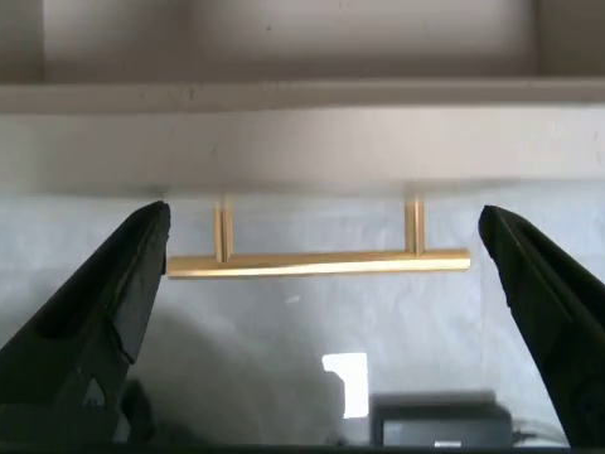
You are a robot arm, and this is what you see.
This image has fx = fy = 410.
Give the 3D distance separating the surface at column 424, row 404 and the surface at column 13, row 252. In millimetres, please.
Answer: approx 699 millimetres
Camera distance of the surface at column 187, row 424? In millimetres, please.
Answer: Around 667 millimetres.
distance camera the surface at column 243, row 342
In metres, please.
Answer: It's about 0.653 metres away.
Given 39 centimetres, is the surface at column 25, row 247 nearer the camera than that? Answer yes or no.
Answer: No
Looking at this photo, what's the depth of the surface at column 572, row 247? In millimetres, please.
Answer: 668 millimetres from the camera.
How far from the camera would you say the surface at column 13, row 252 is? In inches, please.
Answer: That's 25.1 inches.
